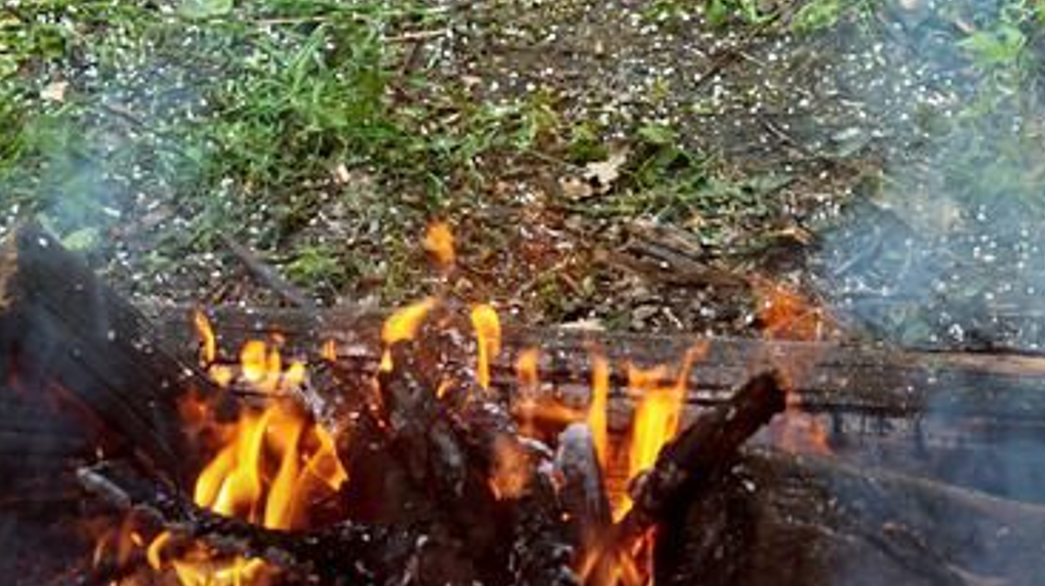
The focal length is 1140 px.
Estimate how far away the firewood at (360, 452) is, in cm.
235.5
